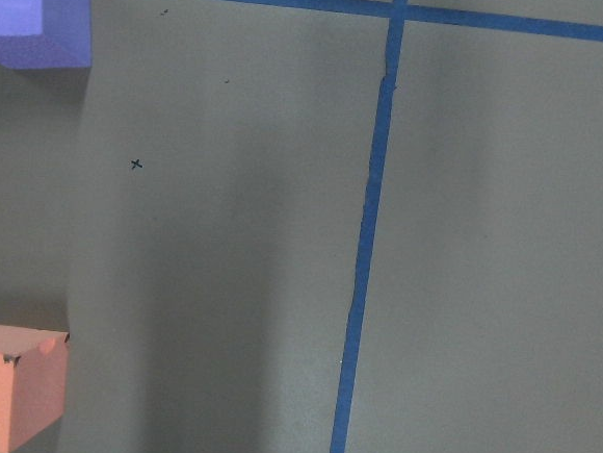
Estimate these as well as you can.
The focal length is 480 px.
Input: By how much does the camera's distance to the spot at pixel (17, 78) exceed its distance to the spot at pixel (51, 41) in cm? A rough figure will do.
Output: Approximately 5 centimetres.
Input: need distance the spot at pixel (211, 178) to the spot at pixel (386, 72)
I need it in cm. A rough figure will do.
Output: Somewhere around 14 centimetres.
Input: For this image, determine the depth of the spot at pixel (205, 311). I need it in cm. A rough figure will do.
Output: I'd estimate 33 centimetres.
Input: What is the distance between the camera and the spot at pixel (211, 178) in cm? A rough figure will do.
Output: Its depth is about 33 centimetres.
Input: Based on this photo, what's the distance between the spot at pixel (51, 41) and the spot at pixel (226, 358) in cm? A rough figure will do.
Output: About 23 centimetres.
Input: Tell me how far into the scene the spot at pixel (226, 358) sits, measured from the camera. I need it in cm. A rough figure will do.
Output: It's about 33 centimetres away.
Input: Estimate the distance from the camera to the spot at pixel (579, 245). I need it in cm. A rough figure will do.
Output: Somewhere near 32 centimetres.
